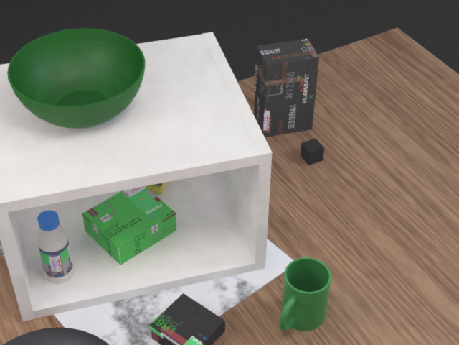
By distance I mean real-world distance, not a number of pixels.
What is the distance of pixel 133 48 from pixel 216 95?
0.469 ft

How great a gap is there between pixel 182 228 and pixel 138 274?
11.6 cm

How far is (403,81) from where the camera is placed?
1.66 m

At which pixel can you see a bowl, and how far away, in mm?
(77,76), 1220 mm

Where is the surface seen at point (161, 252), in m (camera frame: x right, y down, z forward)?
(-0.109, 0.128, 1.282)

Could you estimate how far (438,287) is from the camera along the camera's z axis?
1.26 metres

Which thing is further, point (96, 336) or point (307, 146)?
point (307, 146)

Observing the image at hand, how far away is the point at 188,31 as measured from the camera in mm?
3281

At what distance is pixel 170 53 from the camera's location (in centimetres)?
129.2

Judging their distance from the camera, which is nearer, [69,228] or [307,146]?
[69,228]

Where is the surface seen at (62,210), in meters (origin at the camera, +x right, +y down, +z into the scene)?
(-0.280, 0.063, 1.350)

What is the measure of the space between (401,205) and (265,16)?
2108 mm

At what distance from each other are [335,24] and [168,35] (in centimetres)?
69.1

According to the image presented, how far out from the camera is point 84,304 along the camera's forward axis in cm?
121.8

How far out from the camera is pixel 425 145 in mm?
1508

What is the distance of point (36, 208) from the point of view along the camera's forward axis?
4.436 feet

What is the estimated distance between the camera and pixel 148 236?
1.27 meters

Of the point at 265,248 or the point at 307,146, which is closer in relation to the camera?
the point at 265,248

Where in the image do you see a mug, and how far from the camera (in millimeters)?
(303, 303), 1152 millimeters
